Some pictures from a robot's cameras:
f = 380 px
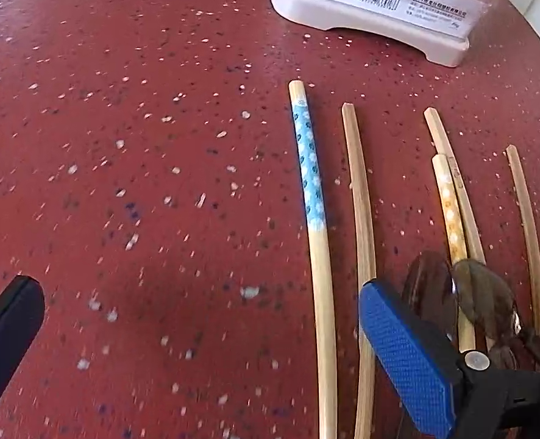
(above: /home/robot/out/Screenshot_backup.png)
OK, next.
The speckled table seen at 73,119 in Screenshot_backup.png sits 15.2 centimeters from the camera.
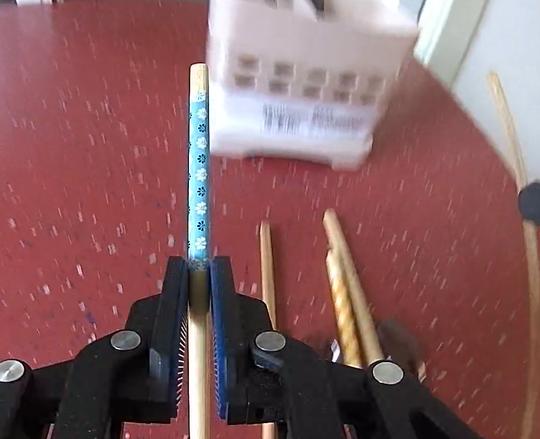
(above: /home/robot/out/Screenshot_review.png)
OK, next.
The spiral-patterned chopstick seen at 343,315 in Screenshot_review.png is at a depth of 21.9 centimeters.
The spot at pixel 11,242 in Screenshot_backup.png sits 12.2 centimeters from the camera.
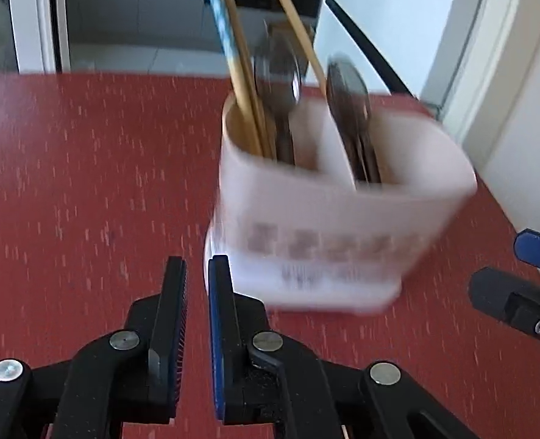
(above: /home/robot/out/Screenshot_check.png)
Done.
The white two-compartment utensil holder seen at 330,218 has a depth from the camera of 20.0 centimeters.
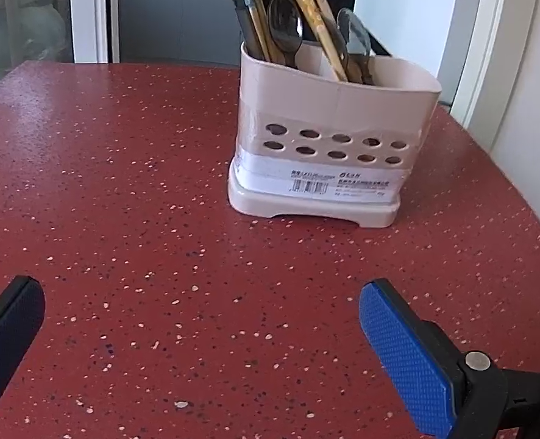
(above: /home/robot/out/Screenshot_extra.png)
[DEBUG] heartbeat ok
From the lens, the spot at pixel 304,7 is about 25.0 centimeters away.
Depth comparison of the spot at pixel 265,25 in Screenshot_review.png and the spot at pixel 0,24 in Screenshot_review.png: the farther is the spot at pixel 0,24 in Screenshot_review.png.
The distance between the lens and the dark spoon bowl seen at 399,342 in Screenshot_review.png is 21.9 centimeters.
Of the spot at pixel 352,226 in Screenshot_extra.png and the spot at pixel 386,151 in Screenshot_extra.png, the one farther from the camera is the spot at pixel 352,226 in Screenshot_extra.png.
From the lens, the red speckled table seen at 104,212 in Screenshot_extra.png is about 29.1 centimeters away.
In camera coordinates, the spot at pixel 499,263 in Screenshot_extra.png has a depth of 31.5 centimeters.
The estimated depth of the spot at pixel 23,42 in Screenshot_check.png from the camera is 41.6 centimeters.
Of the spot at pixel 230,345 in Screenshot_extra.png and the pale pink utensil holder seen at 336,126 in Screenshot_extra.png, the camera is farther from the pale pink utensil holder seen at 336,126 in Screenshot_extra.png.
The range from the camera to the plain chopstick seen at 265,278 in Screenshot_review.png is 22.9 centimeters.
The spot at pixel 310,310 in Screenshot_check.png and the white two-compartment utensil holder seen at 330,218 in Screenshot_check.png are 11.0 centimeters apart.
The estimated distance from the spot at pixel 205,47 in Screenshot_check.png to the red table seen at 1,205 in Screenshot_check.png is 180.6 centimeters.
